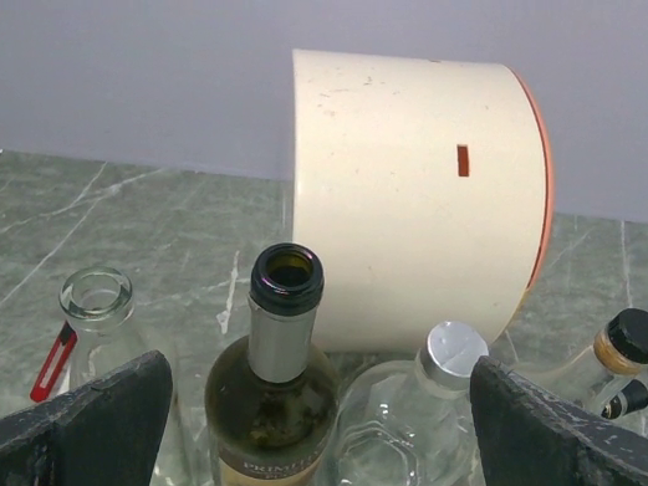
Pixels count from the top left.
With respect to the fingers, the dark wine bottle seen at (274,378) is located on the left.
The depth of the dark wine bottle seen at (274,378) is 254mm.
